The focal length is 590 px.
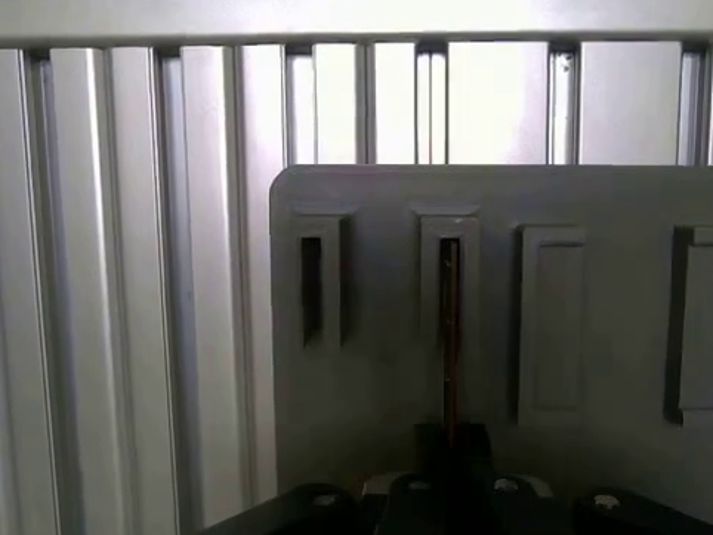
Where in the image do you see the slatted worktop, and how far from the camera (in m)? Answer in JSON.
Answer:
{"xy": [104, 275], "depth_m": 0.187}

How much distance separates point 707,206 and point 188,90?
156 millimetres

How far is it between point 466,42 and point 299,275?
3.33 inches

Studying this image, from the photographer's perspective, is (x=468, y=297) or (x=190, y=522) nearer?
(x=468, y=297)

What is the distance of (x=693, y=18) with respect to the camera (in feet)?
0.53

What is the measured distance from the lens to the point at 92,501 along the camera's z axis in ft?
0.65

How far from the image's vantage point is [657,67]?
0.17m

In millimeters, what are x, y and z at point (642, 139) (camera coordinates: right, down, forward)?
(85, -38, 167)

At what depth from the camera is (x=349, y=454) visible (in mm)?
179

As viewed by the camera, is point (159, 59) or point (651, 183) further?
point (159, 59)

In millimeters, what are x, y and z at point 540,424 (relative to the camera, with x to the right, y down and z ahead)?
(53, 45, 164)

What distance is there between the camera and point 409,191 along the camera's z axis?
0.17 metres

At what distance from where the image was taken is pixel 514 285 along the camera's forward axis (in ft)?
0.54

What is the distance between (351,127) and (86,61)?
82 mm

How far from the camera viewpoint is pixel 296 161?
0.18 m

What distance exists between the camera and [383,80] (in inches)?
6.80

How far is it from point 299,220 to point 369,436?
0.07 meters

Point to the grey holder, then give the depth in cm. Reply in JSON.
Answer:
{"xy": [607, 198], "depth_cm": 16.1}
